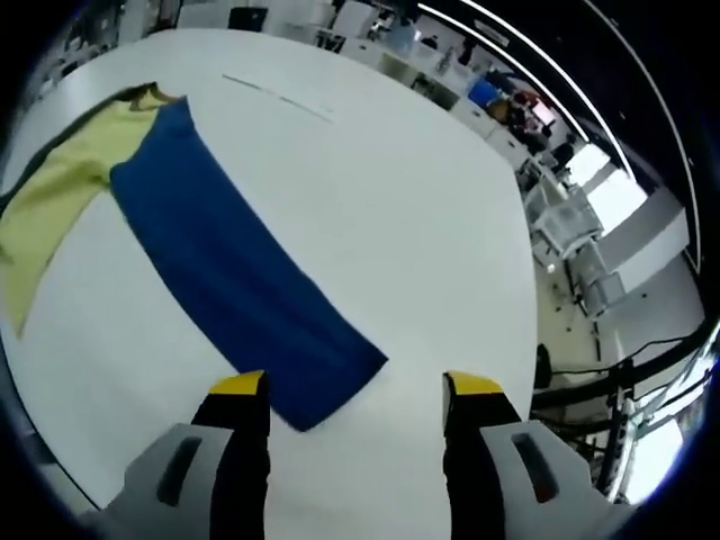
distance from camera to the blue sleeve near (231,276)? 0.158 meters
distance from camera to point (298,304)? 0.171 meters
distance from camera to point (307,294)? 0.178 meters
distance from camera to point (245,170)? 0.216 meters
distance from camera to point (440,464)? 0.146 meters
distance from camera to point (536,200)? 1.447 meters
